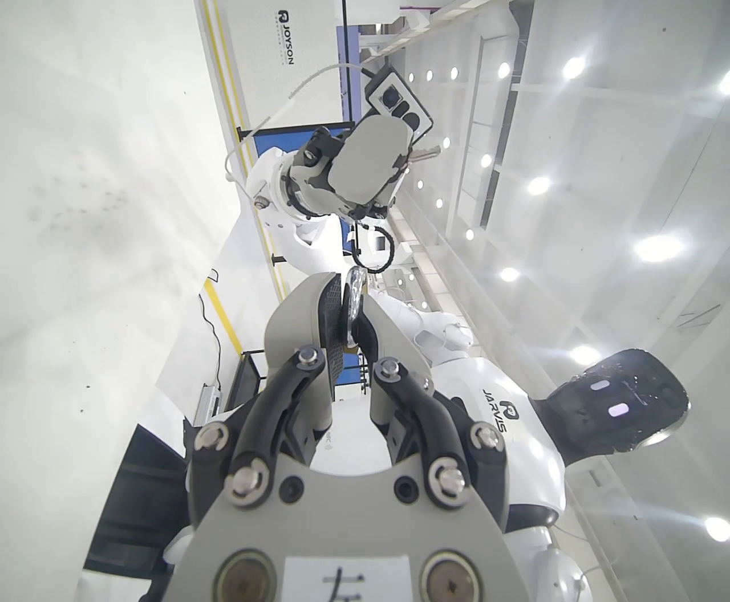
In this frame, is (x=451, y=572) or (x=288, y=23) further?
(x=288, y=23)

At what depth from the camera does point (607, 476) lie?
3.303 m

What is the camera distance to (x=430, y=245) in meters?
7.016

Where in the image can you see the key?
(425, 152)

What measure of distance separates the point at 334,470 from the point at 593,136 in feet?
15.716

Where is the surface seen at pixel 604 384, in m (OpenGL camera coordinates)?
(0.425, -0.140, -0.440)

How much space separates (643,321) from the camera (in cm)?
320.9

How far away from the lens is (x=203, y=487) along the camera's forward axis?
62mm

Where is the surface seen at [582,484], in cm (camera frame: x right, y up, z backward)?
(325.7, -260.2, -362.9)

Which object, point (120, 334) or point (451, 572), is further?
point (120, 334)

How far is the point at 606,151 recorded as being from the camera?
123.62 inches

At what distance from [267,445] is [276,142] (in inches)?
138.32

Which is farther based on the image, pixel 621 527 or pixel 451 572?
pixel 621 527

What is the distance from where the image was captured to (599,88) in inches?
117.72

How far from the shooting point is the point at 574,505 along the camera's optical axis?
3645 millimetres

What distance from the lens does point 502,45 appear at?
158.55 inches

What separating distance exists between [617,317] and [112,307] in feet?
16.371

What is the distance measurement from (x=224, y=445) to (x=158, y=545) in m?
0.966
